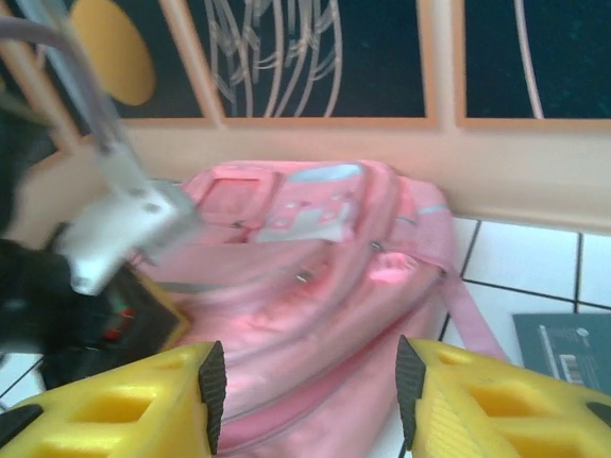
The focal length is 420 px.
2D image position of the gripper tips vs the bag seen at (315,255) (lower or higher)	Lower.
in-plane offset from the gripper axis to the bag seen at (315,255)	0.4 inches right; 5.1 inches down.
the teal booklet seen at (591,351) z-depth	12.6 inches.
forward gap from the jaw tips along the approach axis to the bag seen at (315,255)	9.6 inches.
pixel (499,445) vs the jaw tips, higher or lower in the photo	Lower.
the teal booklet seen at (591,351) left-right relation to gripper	Right.
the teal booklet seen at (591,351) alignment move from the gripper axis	8.7 inches right; 6.6 inches down.
